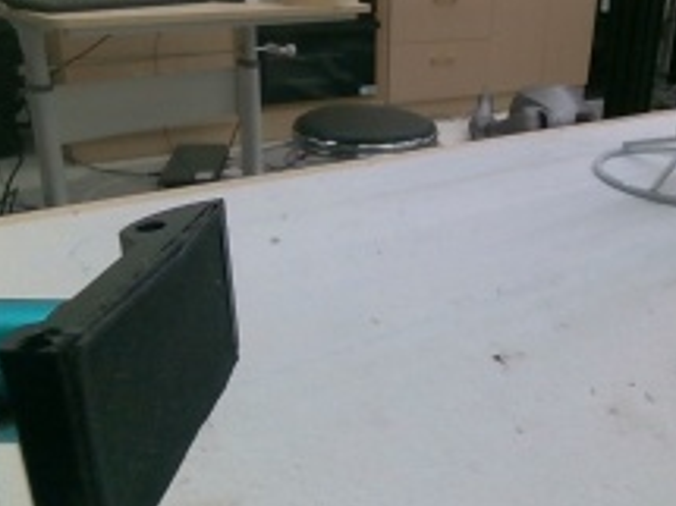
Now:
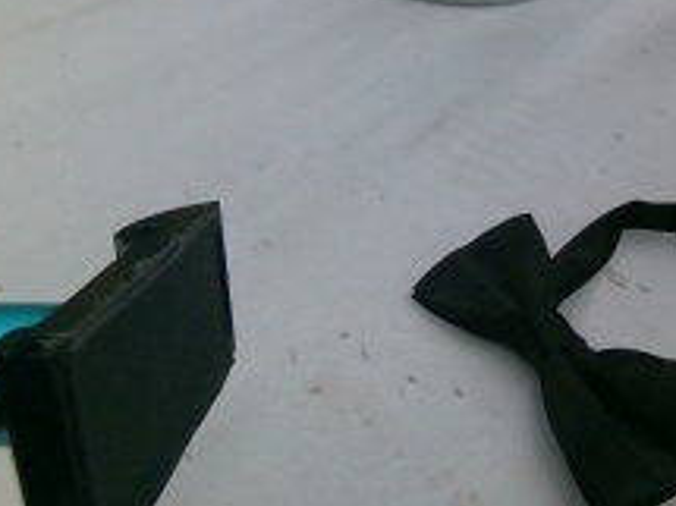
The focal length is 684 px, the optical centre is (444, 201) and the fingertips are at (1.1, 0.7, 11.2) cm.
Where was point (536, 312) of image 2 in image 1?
out of view
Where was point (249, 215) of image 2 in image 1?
[547, 308]
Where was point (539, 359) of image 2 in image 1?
out of view
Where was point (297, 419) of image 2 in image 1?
[599, 425]
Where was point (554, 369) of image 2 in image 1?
out of view
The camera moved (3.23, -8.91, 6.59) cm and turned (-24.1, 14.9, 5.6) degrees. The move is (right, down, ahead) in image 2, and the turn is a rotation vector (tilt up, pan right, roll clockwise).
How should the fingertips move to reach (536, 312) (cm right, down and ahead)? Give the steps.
Match in image 1: out of view, so can't triangulate
Depth by eye: about 20.0 cm
Right of the camera = (x - centre x) * depth / focal length = (536 - 444) * 20.0 / 684 = 2.7 cm
Down from the camera = (y - centre y) * depth / focal length = (312 - 201) * 20.0 / 684 = 3.2 cm
Offset = (right, down, depth) - fingertips = (2.7, 3.2, 20.0) - (1.1, 0.7, 11.2) = (1.6, 2.5, 8.8) cm
Would closing now pinch that exact spot? no
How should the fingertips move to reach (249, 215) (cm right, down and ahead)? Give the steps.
Match in image 1: (547, 308)
Lens distortion: small
Corrected for the turn = (547, 308) rotated by (24.1, -14.9, -5.6) degrees = (362, 12)
Disparity in y = 12 - 215 = -203 px
Pixels from centre = 12 - 201 = -189 px
Depth = (focal length * move down - pixels from centre * move ahead) / disparity = (684 * (-8.91) - (-189) * 6.59) / (-203) = (-6094.44 - (-1245.51)) / (-203) = -4848.93 / (-203) = 23.9 cm
Right of the camera = (x - centre x) * depth / focal length = (249 - 444) * 23.9 / 684 = -6.8 cm
Down from the camera = (y - centre y) * depth / focal length = (215 - 201) * 23.9 / 684 = 0.5 cm
Offset = (right, down, depth) - fingertips = (-6.8, 0.5, 23.9) - (1.1, 0.7, 11.2) = (-7.9, -0.2, 12.7) cm
Would closing now pinch that exact spot? no
